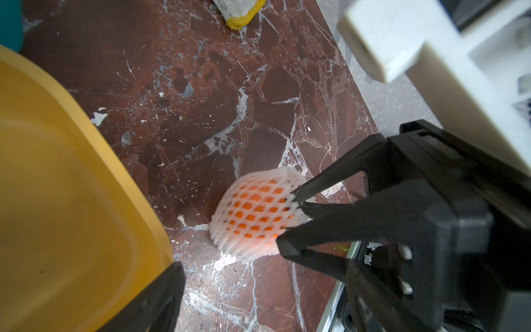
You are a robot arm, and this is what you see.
Compute the distance along the gripper's forward axis from the finger tips to the yellow tray at 85,249. [cm] Leave out the unit.
2.8

Does the yellow tray at 85,249 lie left or right of the jaws?
left

